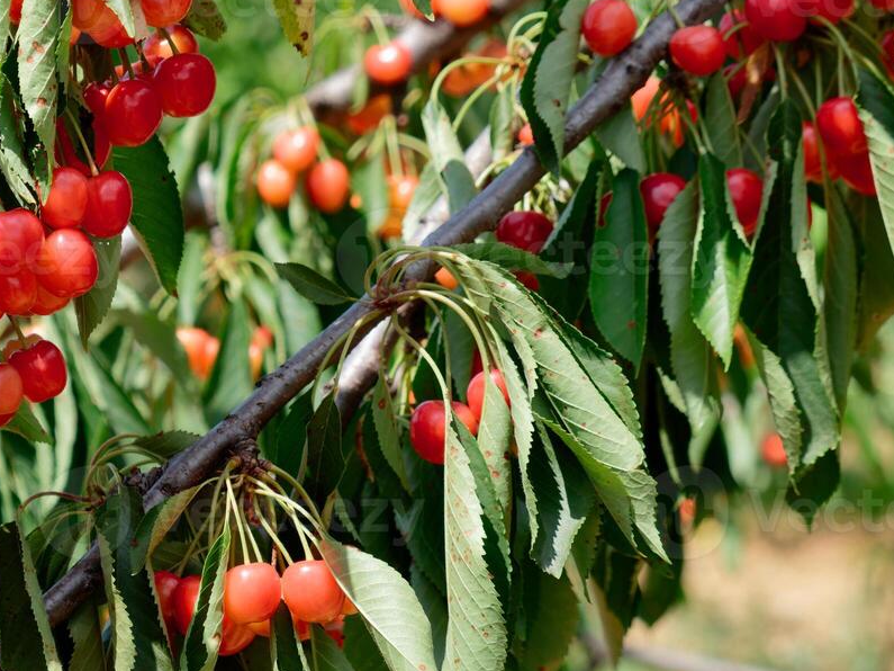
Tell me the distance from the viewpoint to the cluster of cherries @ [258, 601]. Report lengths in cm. 71.6 cm
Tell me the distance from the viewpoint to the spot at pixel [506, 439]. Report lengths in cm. 74.1 cm
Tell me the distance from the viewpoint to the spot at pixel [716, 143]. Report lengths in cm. 85.9 cm
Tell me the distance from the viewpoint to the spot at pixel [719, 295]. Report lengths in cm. 81.2 cm
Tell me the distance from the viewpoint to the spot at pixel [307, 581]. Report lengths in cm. 72.1 cm
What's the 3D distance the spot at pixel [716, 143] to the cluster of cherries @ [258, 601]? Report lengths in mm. 286 mm
